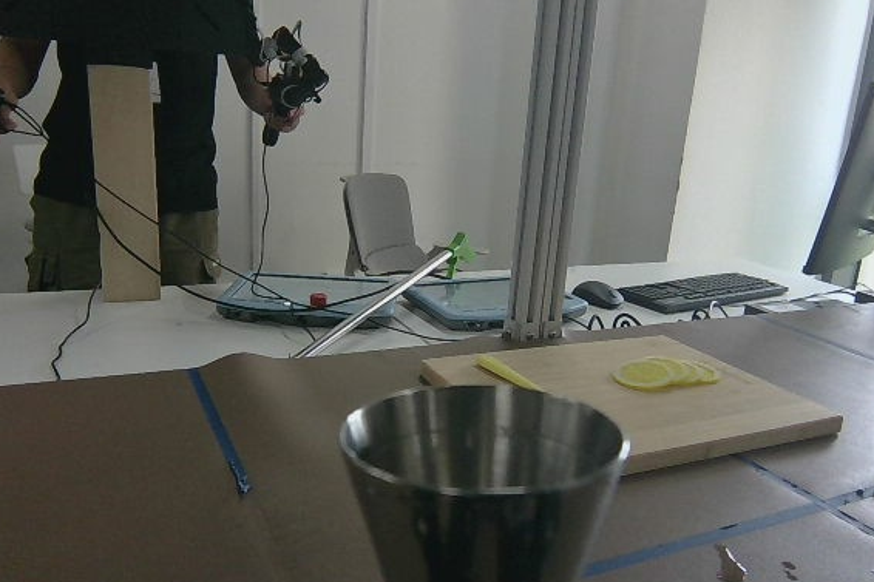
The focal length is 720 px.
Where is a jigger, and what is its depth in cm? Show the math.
Position in the image: (497, 562)
Endpoints: (368, 526), (598, 526)
Size in the image = 598 − 368 = 230 px
Physical size ≈ 6.3 cm
Depth = focal length × physical size / size in the image = 720 × 6.3 / 230 = 19.7 cm
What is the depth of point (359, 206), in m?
2.171
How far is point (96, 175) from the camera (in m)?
1.169
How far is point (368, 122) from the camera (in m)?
2.700
